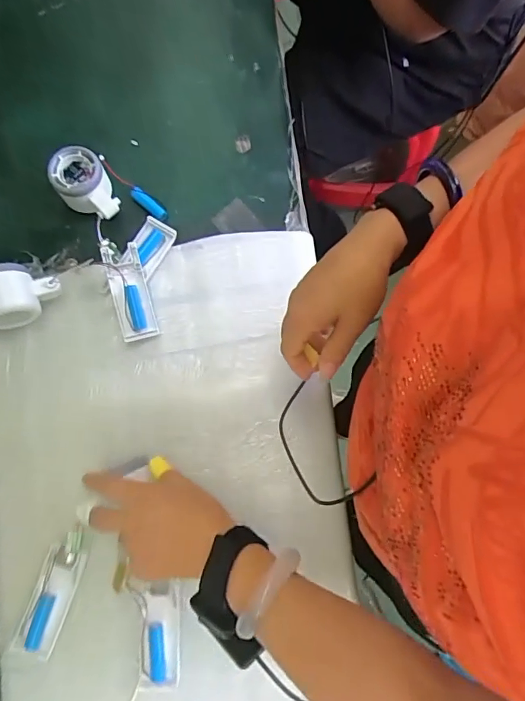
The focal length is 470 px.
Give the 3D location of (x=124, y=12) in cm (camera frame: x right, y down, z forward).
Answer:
(-18.3, -44.5, 61.8)

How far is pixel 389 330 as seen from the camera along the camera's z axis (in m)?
0.270

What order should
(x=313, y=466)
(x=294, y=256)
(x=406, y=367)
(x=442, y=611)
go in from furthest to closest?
(x=294, y=256)
(x=313, y=466)
(x=406, y=367)
(x=442, y=611)

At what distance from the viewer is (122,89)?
0.599 metres

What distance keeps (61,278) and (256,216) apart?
237mm

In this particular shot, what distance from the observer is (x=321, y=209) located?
3.779 feet

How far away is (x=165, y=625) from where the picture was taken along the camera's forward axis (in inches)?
18.48

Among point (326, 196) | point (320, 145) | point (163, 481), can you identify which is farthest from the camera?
point (326, 196)

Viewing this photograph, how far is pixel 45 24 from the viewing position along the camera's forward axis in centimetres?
60.3

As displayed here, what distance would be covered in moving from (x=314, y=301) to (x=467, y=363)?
6.42 inches

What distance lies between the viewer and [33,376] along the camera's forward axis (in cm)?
50.5

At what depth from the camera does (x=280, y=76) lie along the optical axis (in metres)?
0.591

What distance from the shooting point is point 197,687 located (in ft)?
1.506

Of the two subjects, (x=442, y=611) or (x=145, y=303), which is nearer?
(x=442, y=611)

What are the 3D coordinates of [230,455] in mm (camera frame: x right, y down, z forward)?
(-35, 113, 508)

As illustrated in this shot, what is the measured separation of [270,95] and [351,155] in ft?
0.989

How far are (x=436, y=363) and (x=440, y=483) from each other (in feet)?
0.212

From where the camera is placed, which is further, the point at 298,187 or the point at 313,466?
the point at 298,187

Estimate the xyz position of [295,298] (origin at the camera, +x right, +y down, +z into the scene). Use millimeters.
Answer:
(28, -44, 399)

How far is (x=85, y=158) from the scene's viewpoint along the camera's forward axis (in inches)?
20.78

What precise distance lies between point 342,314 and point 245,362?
0.183 m

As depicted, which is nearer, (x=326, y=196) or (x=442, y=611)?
(x=442, y=611)

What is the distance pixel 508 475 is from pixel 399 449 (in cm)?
7.0
